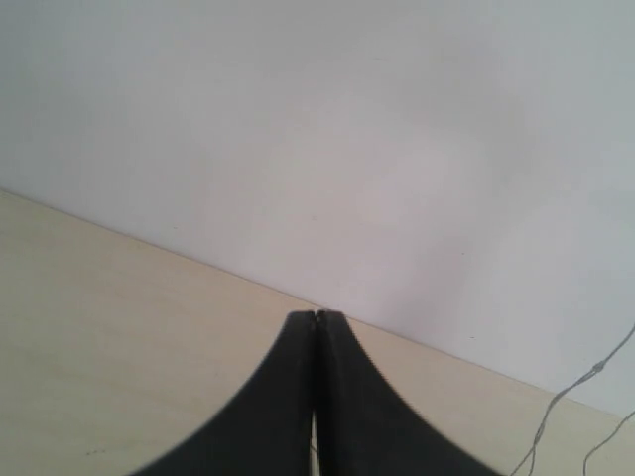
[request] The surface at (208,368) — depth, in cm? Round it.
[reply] 49 centimetres
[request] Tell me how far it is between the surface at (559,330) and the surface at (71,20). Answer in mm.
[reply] 827 millimetres
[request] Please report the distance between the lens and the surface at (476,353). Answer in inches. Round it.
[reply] 32 inches
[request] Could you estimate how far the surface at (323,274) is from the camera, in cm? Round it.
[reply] 72 centimetres
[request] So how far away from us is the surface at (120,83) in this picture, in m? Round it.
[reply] 0.59 metres
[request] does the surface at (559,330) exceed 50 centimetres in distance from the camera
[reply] Yes
